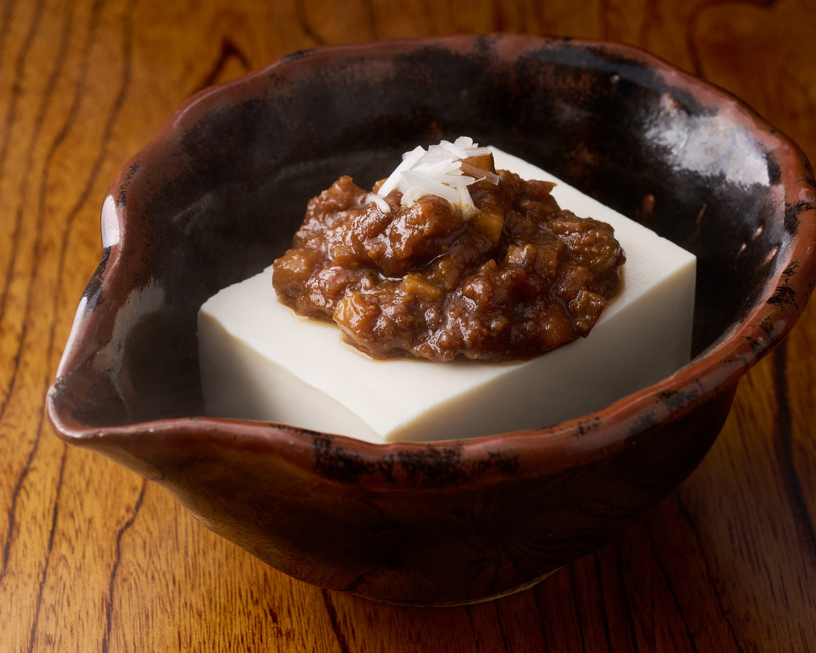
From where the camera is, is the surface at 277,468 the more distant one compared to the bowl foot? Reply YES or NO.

NO

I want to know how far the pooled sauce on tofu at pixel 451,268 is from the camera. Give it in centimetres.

about 25.8 centimeters

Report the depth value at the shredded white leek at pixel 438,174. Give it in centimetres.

about 26.1 centimeters

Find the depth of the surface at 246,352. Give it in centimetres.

about 27.0 centimeters

